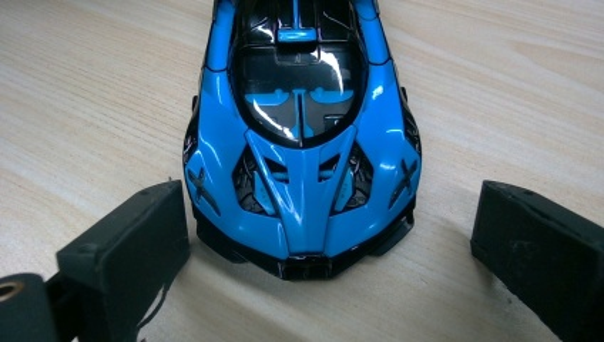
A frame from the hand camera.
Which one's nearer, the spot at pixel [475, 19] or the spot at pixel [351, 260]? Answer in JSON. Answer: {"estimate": "spot at pixel [351, 260]"}
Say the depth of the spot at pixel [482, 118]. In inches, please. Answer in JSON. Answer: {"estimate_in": 4.8}
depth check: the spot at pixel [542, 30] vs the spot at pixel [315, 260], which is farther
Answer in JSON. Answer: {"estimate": "spot at pixel [542, 30]"}
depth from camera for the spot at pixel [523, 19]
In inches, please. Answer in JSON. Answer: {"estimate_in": 5.8}
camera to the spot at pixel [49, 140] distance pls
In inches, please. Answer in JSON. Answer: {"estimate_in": 4.6}
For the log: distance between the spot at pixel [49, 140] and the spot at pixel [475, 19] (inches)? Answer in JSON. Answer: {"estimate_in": 7.6}
